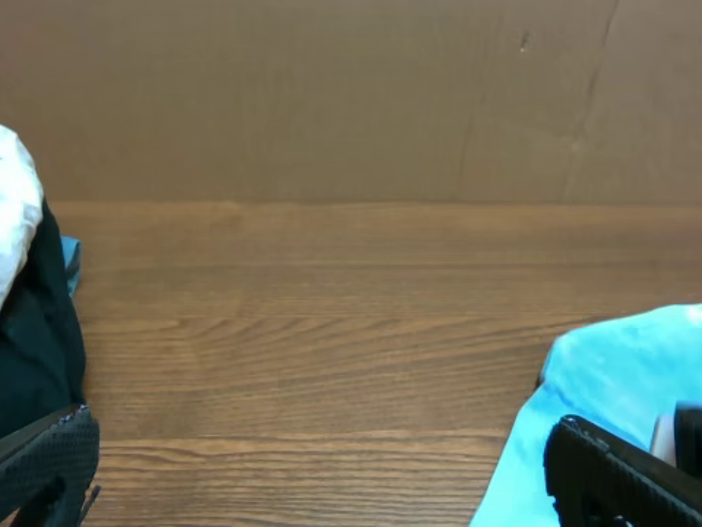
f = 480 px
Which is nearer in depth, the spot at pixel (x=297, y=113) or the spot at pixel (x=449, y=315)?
the spot at pixel (x=449, y=315)
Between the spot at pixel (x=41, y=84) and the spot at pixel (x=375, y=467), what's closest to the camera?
the spot at pixel (x=375, y=467)
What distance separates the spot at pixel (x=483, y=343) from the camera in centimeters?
approx. 38.6 cm
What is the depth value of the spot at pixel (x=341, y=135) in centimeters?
approx. 58.3 cm
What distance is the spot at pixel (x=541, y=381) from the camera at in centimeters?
approx. 35.1 cm
